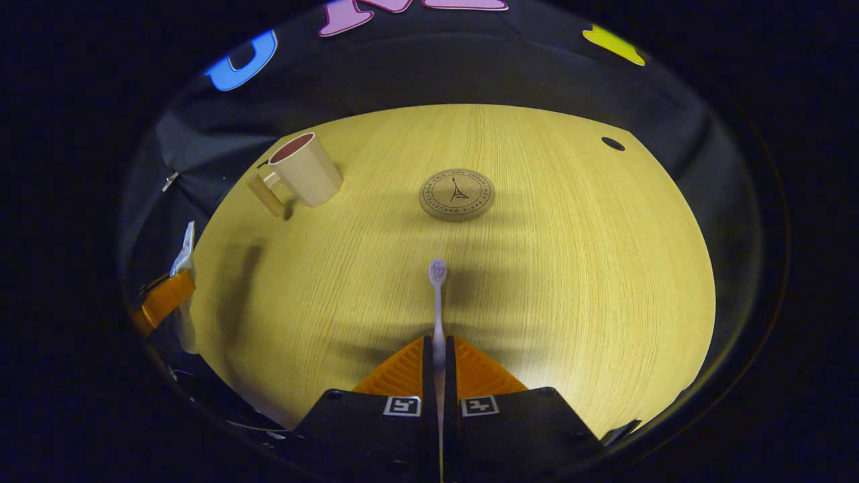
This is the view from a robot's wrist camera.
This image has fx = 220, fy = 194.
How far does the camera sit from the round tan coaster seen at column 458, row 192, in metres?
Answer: Around 0.248 metres.
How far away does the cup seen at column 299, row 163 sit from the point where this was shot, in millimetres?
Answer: It's about 212 millimetres away.
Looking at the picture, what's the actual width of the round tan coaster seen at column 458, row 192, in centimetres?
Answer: My estimate is 8.8 centimetres.
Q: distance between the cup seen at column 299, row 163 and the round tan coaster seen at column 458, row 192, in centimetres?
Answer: Straight line: 20.3 centimetres.
